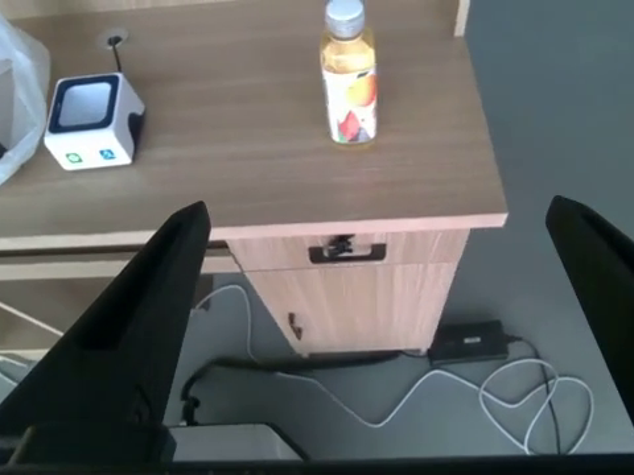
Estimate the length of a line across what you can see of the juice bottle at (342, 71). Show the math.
True span ≈ 5.9 cm
Opposite edges: (323, 73), (376, 70)
Span in the image = √((376 - 323)² + (73 - 70)²) = 53 px
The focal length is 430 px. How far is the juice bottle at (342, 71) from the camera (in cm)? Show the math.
Depth = focal length × true span / span in the image = 430 × 5.9 / 53 = 47.9 cm
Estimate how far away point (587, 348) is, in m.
1.16
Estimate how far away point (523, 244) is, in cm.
133.3
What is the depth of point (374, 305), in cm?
81.0
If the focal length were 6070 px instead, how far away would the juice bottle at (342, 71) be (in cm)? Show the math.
Depth = focal length × true span / span in the image = 6070 × 5.9 / 53 = 675.7 cm
